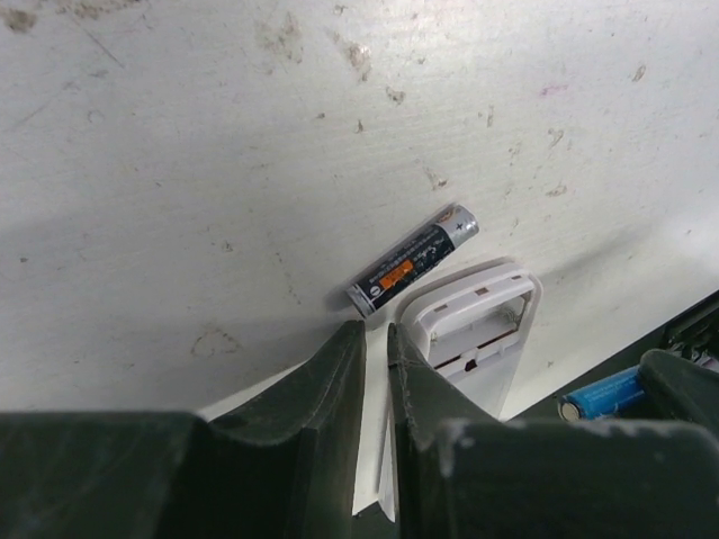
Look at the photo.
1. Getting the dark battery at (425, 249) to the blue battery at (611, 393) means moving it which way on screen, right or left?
right
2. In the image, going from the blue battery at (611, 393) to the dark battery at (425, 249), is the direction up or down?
up
